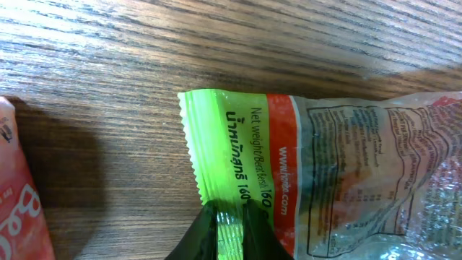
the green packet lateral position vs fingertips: 41 mm right
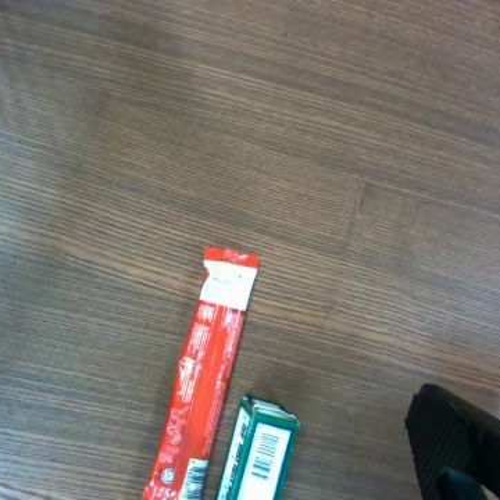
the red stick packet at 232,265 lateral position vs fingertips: 25 mm right
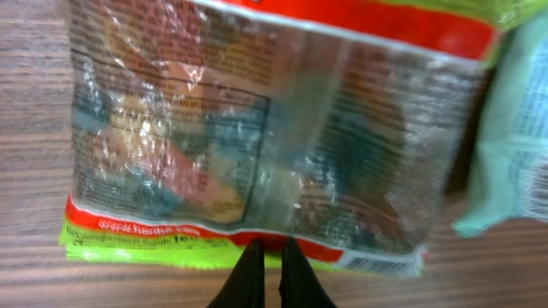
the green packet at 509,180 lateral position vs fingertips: 85 mm right
